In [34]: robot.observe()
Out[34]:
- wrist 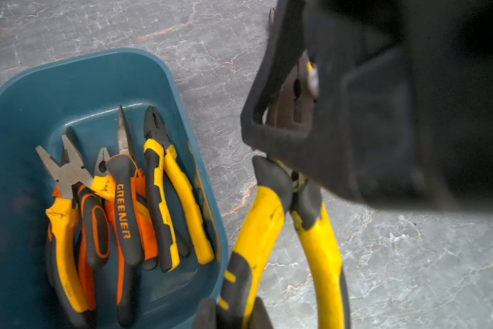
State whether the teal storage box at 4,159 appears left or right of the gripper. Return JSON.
{"value": "left"}
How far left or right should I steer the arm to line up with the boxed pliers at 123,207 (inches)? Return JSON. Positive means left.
{"left_in": 3.2}
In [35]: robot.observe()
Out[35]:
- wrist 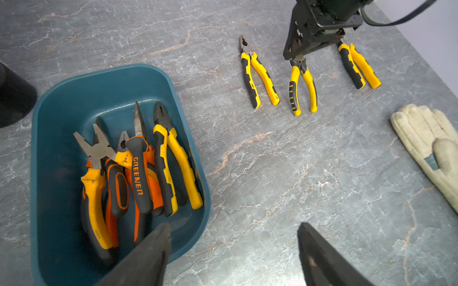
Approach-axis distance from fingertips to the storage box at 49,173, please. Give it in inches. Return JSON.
{"value_in": 3.2}
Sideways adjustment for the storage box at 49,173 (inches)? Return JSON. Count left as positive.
{"left_in": 7.9}
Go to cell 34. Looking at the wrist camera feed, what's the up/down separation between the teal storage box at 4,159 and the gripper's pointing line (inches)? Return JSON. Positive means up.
{"up_in": 0.7}
